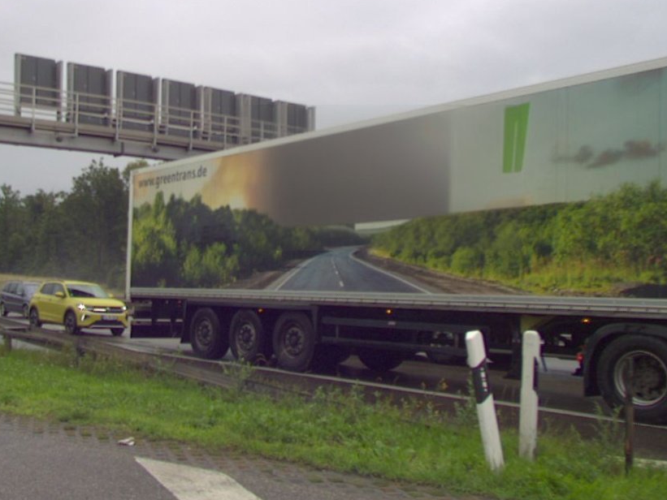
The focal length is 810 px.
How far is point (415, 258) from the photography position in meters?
12.2

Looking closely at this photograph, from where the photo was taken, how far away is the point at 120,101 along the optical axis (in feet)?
85.7

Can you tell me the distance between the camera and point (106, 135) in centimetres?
2574

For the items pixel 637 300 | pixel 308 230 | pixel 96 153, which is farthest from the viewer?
pixel 96 153

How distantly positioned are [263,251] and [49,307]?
38.4 ft

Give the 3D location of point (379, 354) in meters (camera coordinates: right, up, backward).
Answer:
(0.82, -1.86, -15.41)

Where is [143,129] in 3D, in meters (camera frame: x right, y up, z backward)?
(-6.65, 4.18, -28.04)

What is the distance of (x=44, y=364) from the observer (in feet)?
39.4

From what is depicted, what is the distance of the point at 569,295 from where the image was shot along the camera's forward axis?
34.5 ft

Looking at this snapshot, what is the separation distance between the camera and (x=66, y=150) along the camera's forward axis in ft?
82.0

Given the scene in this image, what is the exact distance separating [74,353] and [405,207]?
17.6 feet

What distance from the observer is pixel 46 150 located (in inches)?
971

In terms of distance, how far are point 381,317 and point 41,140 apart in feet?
50.9

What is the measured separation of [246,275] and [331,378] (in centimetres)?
261

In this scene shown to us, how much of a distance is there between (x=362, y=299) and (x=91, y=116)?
15648 millimetres

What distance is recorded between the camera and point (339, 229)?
13.3 meters

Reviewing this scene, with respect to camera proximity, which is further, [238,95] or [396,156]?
[238,95]

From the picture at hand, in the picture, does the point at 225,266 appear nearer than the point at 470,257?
No

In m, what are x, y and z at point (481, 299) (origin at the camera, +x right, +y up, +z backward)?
(1.92, -0.65, -11.44)

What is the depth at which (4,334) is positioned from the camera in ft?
45.5

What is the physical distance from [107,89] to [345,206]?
1648 centimetres

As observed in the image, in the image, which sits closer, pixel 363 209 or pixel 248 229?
pixel 363 209

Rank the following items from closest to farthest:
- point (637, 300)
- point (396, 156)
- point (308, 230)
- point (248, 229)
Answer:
point (637, 300) → point (396, 156) → point (308, 230) → point (248, 229)
